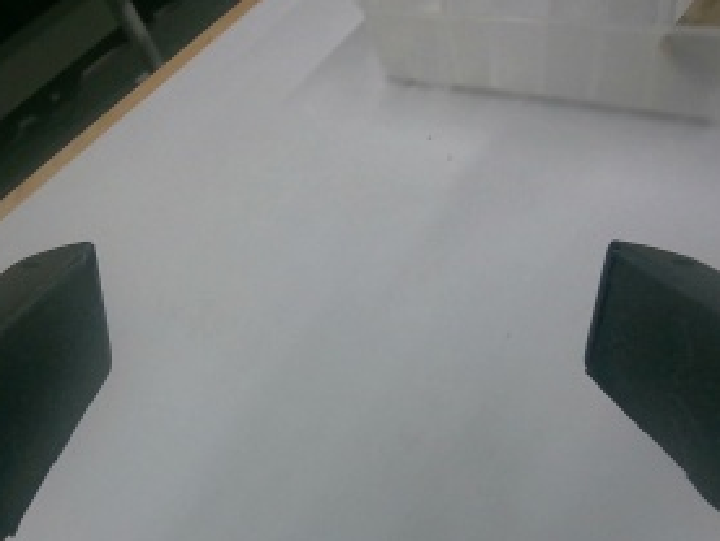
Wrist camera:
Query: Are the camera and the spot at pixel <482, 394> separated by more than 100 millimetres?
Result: yes
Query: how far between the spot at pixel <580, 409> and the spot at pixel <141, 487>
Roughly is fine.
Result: 165 millimetres
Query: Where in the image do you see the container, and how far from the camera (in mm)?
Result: <601, 45>, 261 millimetres
